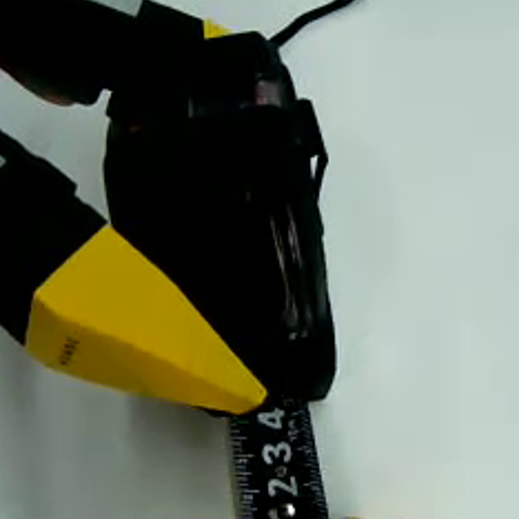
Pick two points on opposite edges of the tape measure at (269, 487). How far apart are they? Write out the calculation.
Actual span: about 2.2 cm
Opposite edges: (237, 494), (320, 478)
Span in pixels = sqrt((320 - 237)^2 + (494 - 478)^2) = 85 px
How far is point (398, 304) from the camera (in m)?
0.153
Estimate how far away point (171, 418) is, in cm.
14.2
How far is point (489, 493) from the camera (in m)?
0.123
